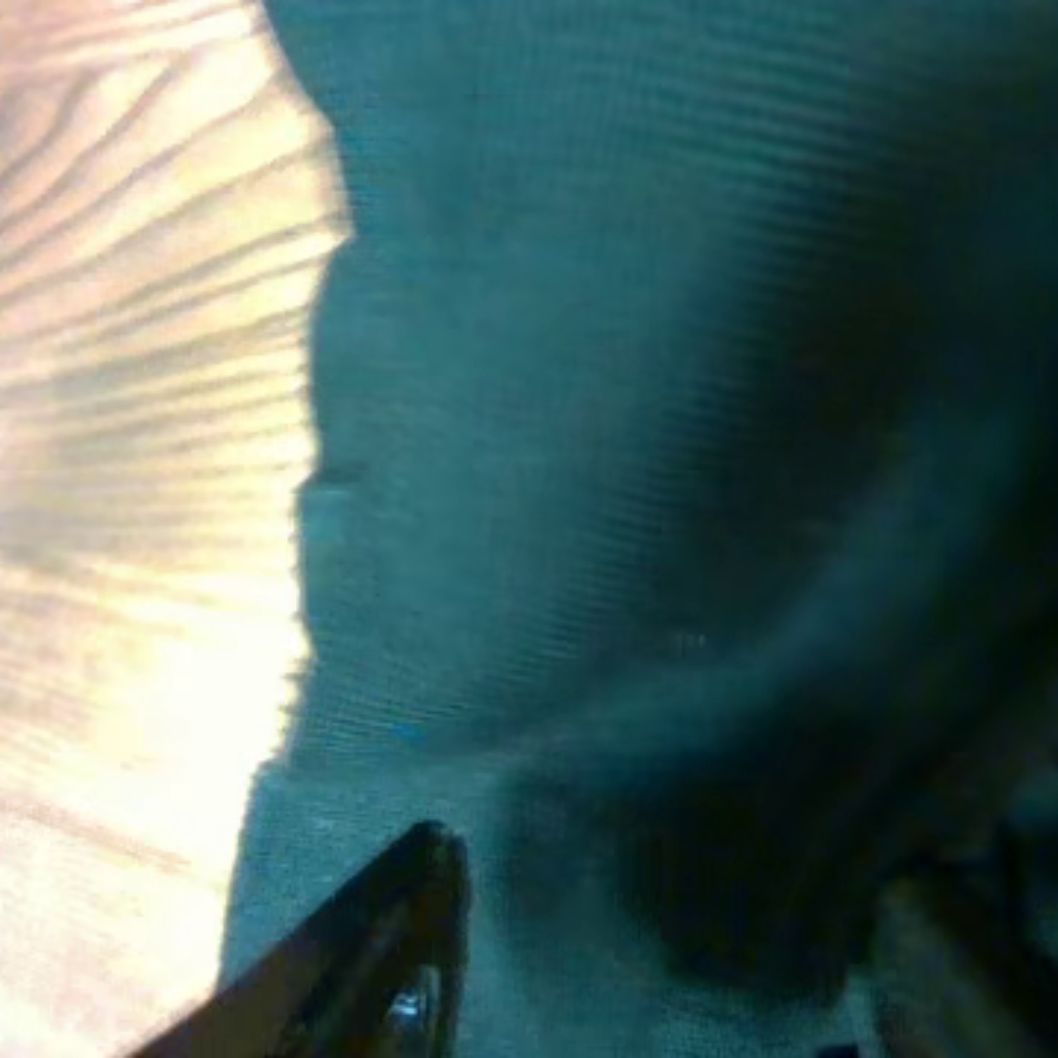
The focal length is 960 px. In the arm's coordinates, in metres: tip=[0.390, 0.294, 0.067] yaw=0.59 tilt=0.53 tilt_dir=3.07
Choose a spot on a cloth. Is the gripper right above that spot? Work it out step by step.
Cloth: pixel (959, 474)
Spot straight below the gripper: (787, 739)
Error right in the image ≈ 0.022 m
Error up in the image ≈ 0.038 m
Image right, in the arm's axes = (cos(yaw), sin(yaw)) = (cos(0.59), sin(0.59)) = (0.831, 0.556)
Image up, in the arm's axes = (-sin(yaw), cos(yaw)) = (-0.556, 0.831)
Move = error right × image right + error up × image up = 0.022 × (0.831, 0.556) + 0.038 × (-0.556, 0.831) = (-0.003, 0.044) m
Goal = tip + move = (0.390, 0.294) + (-0.003, 0.044) = (0.387, 0.338) m
Length of the move = √((-0.003)² + 0.044²) = 0.044 m
Lined up (within 0.02 m)? 0.044 ≥ 0.02, so no
